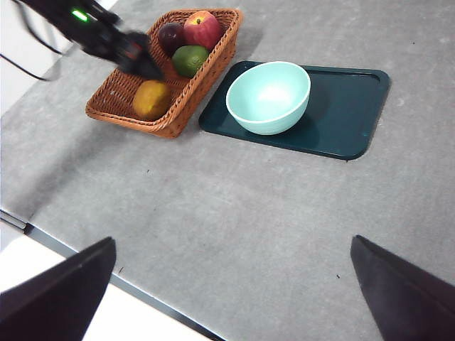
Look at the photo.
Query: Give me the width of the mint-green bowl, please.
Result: Approximately 4.7 in
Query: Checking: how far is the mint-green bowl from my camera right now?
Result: Approximately 19.8 in
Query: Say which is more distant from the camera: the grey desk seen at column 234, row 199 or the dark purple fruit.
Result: The dark purple fruit
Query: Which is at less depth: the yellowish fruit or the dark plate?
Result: The dark plate
